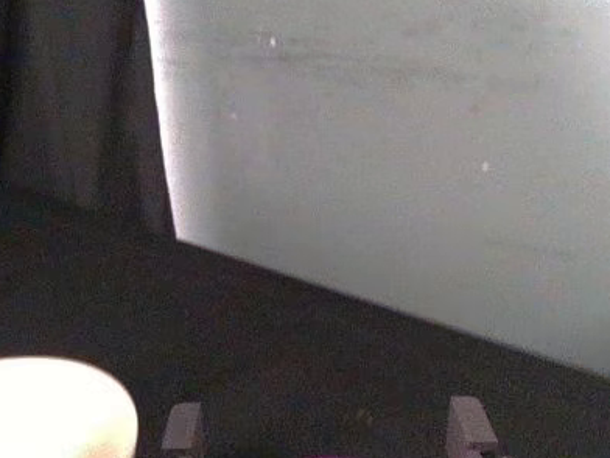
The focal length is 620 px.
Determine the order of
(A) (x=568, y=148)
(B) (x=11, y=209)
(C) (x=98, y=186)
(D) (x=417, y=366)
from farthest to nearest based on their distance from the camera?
(C) (x=98, y=186), (B) (x=11, y=209), (A) (x=568, y=148), (D) (x=417, y=366)

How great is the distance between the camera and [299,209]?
0.924 metres

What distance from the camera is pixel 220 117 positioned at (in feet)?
3.191

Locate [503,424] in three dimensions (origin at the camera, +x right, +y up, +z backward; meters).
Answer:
(0.113, -0.112, -0.361)

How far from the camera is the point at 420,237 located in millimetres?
805

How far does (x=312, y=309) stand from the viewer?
19.21 inches

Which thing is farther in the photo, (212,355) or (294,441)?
(212,355)

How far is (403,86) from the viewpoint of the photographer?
75.4 cm

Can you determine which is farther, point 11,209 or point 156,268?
point 11,209

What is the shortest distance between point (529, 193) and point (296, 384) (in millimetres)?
418

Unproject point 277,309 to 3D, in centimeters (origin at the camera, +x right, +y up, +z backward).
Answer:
(-2.2, -6.3, -49.0)

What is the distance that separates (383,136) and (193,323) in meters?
0.416

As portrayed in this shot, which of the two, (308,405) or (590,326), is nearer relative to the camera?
(308,405)

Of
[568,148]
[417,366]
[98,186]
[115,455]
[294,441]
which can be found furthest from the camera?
[98,186]

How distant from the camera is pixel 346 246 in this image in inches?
35.01

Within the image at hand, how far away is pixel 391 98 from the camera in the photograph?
30.33 inches

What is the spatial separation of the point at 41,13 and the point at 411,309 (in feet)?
2.241

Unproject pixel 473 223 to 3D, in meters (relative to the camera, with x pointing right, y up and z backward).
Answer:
(0.204, 0.007, -0.752)

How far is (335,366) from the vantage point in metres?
0.418

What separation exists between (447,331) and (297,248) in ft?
1.686

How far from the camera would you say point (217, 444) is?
358mm

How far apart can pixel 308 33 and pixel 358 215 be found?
258mm

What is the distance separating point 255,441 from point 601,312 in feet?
1.599
